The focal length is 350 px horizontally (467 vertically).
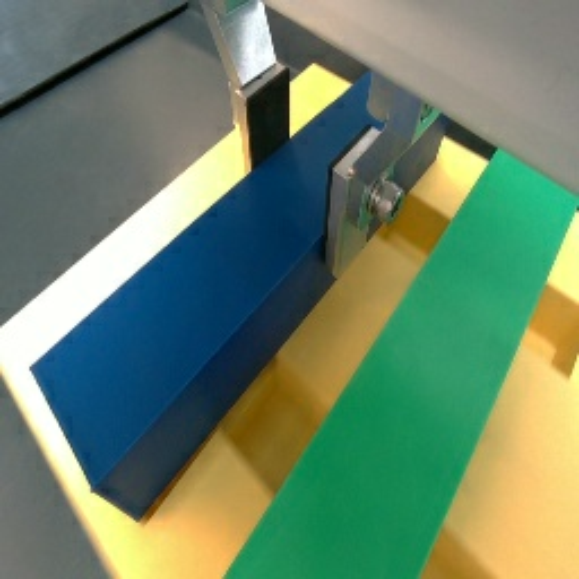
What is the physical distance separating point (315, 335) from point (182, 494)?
0.068m

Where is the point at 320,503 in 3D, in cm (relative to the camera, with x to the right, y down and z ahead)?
(1.0, 4.3, 9.5)

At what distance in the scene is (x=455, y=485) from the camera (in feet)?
0.316

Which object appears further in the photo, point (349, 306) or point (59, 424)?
point (349, 306)

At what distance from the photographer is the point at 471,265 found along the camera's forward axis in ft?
0.432

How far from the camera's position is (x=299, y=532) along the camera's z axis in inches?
3.61

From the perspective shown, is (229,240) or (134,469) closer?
(134,469)

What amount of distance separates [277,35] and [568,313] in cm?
33.5

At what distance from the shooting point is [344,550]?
0.294 feet

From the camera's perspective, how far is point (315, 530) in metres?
0.092

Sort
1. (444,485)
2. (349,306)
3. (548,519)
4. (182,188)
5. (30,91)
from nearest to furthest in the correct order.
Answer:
(444,485), (548,519), (349,306), (182,188), (30,91)

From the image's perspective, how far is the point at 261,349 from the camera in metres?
0.138

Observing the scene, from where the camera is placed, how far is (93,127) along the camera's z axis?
0.312 meters

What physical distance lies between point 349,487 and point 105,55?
410 mm

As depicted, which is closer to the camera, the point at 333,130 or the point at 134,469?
the point at 134,469

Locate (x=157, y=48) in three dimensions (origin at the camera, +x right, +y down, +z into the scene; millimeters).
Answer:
(-135, -194, 375)

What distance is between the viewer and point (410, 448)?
101mm

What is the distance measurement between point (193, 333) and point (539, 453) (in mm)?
128

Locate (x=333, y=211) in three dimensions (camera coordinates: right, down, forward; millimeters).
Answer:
(18, -21, 125)

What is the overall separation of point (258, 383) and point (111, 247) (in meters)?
0.091

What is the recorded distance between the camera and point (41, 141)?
304 mm

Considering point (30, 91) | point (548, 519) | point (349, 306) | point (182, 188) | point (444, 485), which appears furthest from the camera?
point (30, 91)

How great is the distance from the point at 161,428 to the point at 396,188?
0.097 m
